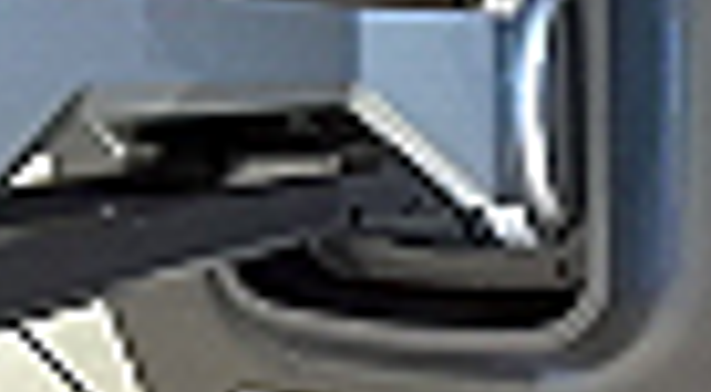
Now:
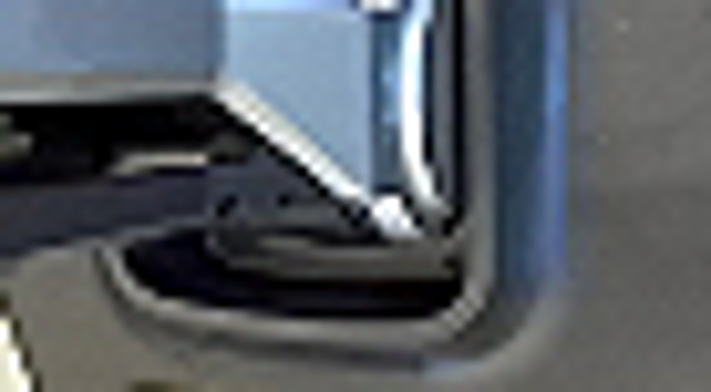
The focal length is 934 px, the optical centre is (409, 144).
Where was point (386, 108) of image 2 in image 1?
[508, 116]
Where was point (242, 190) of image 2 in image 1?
[367, 200]
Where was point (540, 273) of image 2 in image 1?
[657, 283]
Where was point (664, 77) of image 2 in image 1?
out of view
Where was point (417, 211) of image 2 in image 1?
[538, 221]
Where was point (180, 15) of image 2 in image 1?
[317, 26]
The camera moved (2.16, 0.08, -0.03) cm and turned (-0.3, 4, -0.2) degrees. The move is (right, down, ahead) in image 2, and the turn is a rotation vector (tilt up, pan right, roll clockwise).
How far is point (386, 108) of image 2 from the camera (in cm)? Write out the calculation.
Match in image 1: (508, 116)
Lens distortion: small
Corrected for the turn = (508, 116) rotated by (0.3, -4, 0.2) degrees = (443, 111)
Parallax in x = 443 − 386 = 57 px
Pixels from centre = 443 − 409 = 34 px
Depth = (focal length × move right − pixels from centre × move ahead) / parallax = (934 × 2.16 − 34 × (-0.03)) / 57 = (2017.44 − (-1.02)) / 57 = 2018.46 / 57 = 35.4 cm
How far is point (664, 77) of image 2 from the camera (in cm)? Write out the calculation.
Match in image 1: out of view, so can't triangulate
Depth ≈ 39.5 cm
